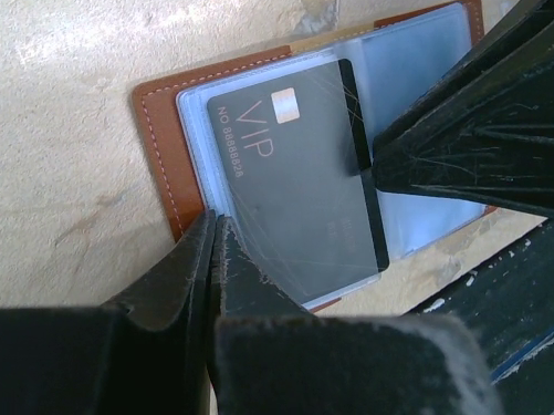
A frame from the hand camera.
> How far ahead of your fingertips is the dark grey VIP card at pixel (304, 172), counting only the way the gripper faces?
0.019 m
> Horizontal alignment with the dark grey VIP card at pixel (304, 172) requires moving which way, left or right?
right
